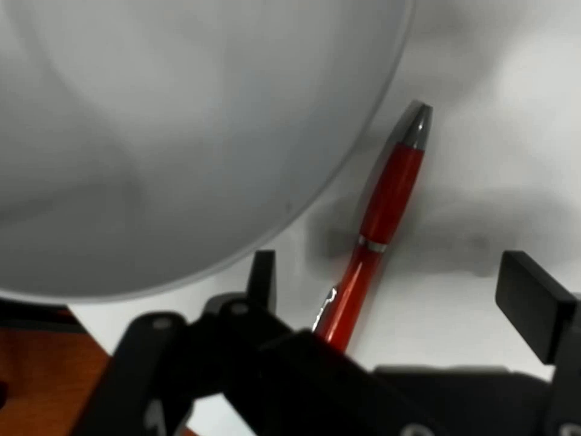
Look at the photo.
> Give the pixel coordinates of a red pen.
390,199
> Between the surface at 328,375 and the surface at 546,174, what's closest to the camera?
the surface at 328,375
